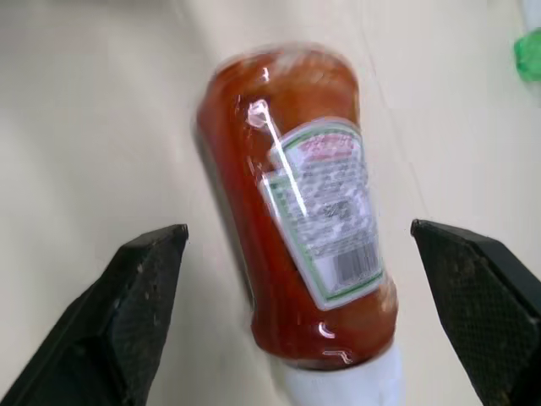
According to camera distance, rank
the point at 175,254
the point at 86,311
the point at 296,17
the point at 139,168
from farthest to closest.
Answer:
1. the point at 296,17
2. the point at 139,168
3. the point at 175,254
4. the point at 86,311

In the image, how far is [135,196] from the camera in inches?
5.10

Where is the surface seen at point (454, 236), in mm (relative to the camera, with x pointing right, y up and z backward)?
(45, -8, -80)

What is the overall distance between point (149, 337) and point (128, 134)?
3.42 inches

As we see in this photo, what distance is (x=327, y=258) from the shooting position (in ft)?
0.383

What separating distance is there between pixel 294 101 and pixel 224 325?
90 millimetres

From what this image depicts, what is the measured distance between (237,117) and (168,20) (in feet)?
0.219

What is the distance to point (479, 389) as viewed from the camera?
0.071m

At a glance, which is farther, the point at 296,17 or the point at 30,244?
the point at 296,17

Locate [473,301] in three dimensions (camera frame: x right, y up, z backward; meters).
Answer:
(0.045, -0.022, -0.072)

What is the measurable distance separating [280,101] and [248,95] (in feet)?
0.039

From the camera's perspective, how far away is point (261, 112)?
116mm

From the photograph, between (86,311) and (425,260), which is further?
(425,260)

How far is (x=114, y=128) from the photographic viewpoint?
5.10 inches

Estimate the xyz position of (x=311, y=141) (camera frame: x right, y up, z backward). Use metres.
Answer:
(0.016, 0.021, -0.116)

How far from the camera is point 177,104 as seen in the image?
0.143m

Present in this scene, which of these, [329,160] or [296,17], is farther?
[296,17]

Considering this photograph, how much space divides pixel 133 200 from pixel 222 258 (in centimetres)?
4.2

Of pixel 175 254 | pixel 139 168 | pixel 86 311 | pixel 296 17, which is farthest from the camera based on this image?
pixel 296 17

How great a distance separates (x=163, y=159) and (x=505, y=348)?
123 millimetres

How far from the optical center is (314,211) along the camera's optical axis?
11.5cm

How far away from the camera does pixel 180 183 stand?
138 millimetres

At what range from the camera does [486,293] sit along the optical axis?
0.222ft
